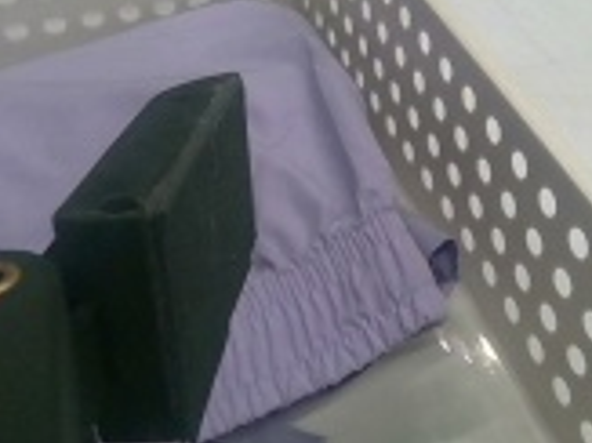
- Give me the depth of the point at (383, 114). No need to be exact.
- 12 in.
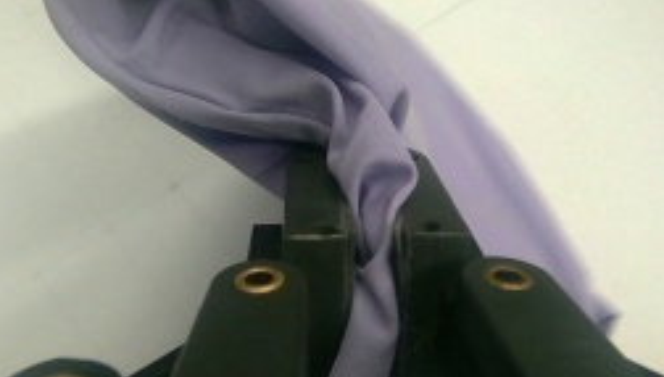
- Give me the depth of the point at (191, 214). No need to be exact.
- 9 in.
